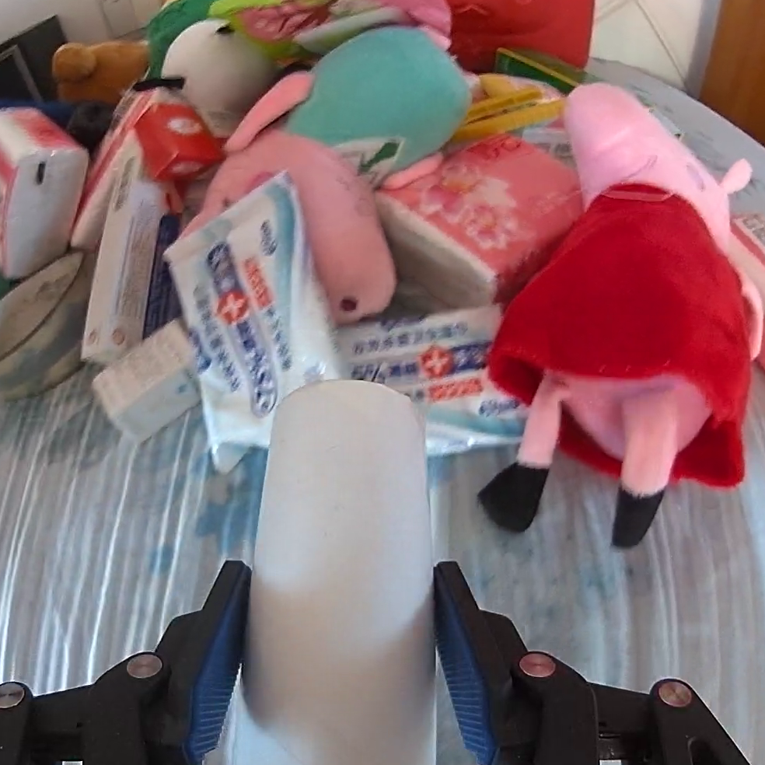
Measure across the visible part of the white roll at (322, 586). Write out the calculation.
True span ≈ 4.3 cm
Endpoints: (251, 586), (431, 586)
Apparent span = 431 - 251 = 180 px
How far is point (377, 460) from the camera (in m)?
0.12
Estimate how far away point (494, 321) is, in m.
0.20
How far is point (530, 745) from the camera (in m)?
0.06
